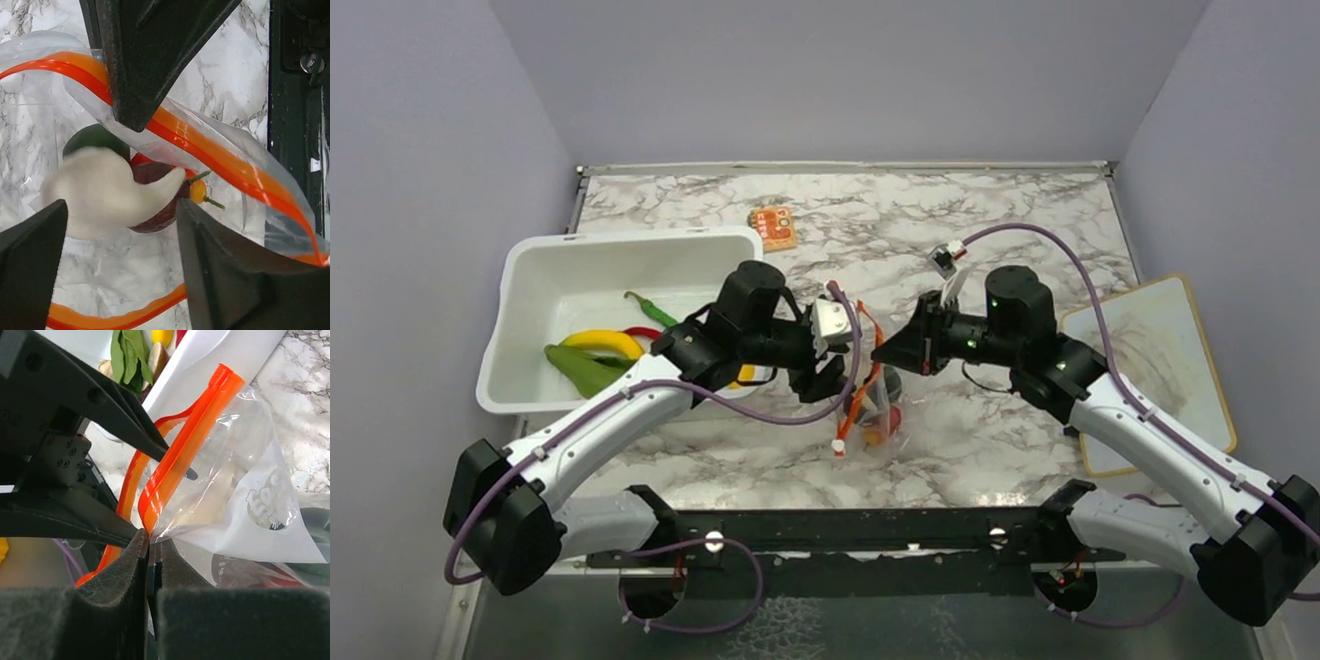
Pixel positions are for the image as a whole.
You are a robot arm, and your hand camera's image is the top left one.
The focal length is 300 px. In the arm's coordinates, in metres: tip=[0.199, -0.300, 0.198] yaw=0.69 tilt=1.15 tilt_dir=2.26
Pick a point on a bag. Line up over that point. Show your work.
Bag: at (14, 117)
Spot straight below the gripper: (122, 208)
Offset right in the image ≈ -0.137 m
Offset up in the image ≈ 0.134 m
Image right, in the arm's axes = (cos(yaw), sin(yaw)) = (cos(0.69), sin(0.69)) = (0.771, 0.637)
Image up, in the arm's axes = (-sin(yaw), cos(yaw)) = (-0.637, 0.771)
Move = offset right * image right + offset up * image up = -0.137 * (0.771, 0.637) + 0.134 * (-0.637, 0.771) = (-0.191, 0.016) m
Goal = tip + move = (0.199, -0.300) + (-0.191, 0.016) = (0.008, -0.284) m
Length of the move = sqrt((-0.191)^2 + 0.016^2) = 0.192 m
Lined up before the move (within 0.02 m)? 0.192 >= 0.02, so no
